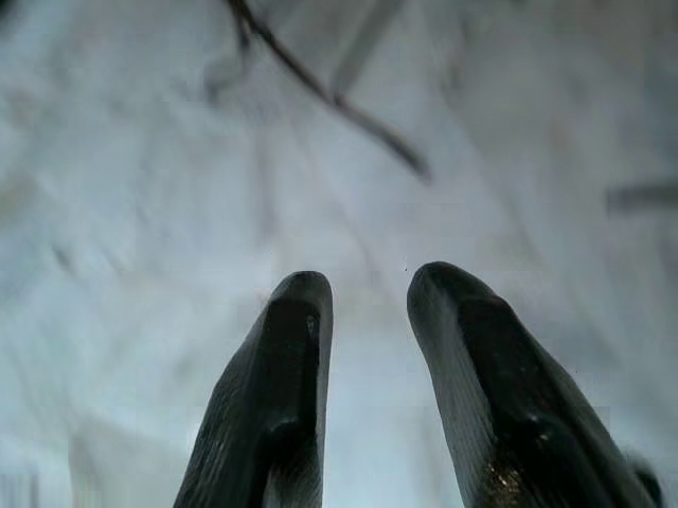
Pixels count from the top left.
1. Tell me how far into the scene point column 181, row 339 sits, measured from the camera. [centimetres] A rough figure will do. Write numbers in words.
Ninety-two centimetres
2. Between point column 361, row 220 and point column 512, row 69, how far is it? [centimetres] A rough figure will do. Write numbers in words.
Forty-six centimetres
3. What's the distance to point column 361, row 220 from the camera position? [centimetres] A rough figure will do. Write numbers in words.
Ninety centimetres
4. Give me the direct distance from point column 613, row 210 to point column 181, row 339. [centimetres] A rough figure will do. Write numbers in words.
Ninety-one centimetres
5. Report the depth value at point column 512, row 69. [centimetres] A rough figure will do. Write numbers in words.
Ninety-two centimetres
